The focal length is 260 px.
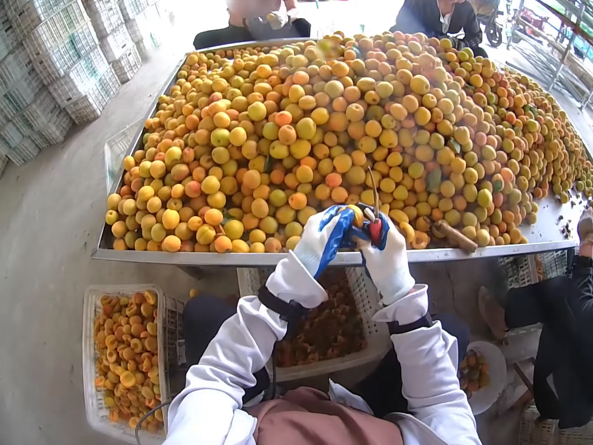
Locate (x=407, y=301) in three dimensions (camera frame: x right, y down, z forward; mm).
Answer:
(162, 114, 344)

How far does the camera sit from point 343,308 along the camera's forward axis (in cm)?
82.7

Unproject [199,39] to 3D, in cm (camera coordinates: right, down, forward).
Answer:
(-53.1, -101.7, 110.1)

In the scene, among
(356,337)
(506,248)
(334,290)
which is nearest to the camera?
(506,248)

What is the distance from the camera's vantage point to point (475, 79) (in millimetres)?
593

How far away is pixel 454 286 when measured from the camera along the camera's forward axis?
0.887 meters

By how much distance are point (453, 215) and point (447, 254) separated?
0.113 metres

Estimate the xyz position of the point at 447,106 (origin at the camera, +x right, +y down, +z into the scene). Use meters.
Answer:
(0.364, -0.282, 0.506)

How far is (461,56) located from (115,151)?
4.925 ft

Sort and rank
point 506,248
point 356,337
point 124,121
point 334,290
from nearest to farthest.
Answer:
point 506,248 < point 356,337 < point 334,290 < point 124,121

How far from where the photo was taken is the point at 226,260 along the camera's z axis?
52.8 centimetres

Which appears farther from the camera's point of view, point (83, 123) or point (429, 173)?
point (83, 123)

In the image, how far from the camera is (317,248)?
1.191 ft

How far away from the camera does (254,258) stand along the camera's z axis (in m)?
0.536

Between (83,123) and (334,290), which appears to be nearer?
(334,290)

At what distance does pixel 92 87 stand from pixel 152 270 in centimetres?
160.4

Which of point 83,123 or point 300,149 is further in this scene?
point 83,123

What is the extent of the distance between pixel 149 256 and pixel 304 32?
1.283 m

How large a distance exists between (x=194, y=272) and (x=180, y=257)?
1.377 feet

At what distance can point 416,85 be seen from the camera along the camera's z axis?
1.696 feet

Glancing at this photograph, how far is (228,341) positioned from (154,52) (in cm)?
267.8

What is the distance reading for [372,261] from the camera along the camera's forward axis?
1.218 ft

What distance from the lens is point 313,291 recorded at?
364 millimetres
